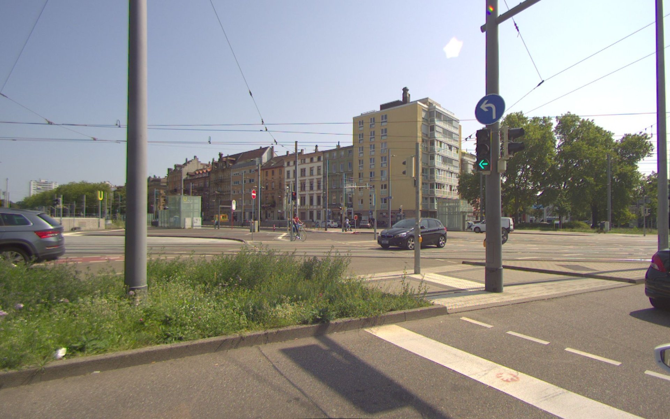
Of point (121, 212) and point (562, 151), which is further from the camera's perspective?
point (562, 151)

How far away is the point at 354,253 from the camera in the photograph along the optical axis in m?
13.8

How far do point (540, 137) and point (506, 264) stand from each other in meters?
53.2

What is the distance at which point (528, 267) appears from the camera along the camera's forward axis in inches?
393

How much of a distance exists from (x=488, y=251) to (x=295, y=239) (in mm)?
15292

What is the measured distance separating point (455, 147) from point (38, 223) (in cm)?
7546

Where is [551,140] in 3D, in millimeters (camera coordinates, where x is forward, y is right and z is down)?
(59450, 37052, -11849)

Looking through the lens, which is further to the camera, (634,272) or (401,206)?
(401,206)

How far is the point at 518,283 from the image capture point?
7.48 meters

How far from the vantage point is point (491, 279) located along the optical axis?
273 inches

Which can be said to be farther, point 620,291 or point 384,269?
point 384,269

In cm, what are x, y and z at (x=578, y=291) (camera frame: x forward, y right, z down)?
(699, 489, 154)

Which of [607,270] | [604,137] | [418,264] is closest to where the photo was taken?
[607,270]

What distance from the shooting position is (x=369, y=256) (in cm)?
1302

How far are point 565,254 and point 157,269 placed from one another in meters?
14.5

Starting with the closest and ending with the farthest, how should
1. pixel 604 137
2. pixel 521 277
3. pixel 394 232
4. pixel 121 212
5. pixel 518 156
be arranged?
pixel 121 212
pixel 521 277
pixel 394 232
pixel 518 156
pixel 604 137

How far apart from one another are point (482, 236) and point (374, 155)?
212 ft

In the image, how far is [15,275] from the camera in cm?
502

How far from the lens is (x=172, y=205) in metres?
45.8

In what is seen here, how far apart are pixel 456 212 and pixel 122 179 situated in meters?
46.6

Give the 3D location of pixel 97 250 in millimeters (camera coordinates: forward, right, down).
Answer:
(14270, -9965, 1528)

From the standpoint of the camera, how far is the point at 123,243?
492 cm

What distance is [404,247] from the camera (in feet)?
54.9
